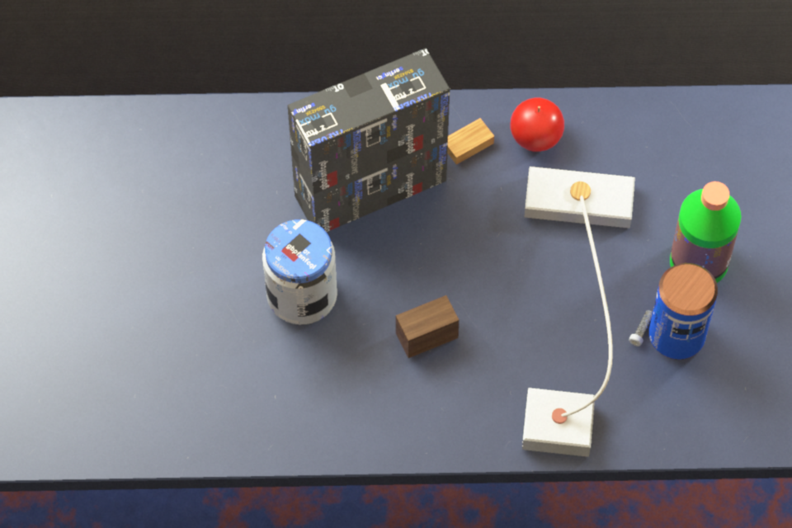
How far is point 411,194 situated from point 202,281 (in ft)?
0.894

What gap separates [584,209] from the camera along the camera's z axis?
272.3 cm

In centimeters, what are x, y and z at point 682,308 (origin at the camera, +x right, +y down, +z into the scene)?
(31.9, 4.9, 256.7)

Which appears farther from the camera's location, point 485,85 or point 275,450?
point 485,85

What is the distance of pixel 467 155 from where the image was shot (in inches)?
110.00

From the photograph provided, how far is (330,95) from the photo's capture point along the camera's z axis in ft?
8.519

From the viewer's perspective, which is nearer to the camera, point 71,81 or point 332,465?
point 332,465

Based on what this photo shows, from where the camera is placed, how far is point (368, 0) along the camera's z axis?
323.7 cm

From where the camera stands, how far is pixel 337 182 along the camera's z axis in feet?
8.737

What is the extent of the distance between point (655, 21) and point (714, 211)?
0.755m

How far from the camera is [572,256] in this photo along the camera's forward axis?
2.737m

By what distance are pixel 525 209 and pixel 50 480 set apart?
0.641m

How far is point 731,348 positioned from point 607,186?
0.246m

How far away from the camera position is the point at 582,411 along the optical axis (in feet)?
8.560

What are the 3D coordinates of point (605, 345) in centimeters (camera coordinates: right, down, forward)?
(24.3, 9.4, 268.2)

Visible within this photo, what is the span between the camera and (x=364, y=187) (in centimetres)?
270.2

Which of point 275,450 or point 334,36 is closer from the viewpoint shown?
point 275,450

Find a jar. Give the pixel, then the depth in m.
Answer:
(299, 272), 2.595 m

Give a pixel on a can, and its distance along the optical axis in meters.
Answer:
[683, 310], 2.567 meters
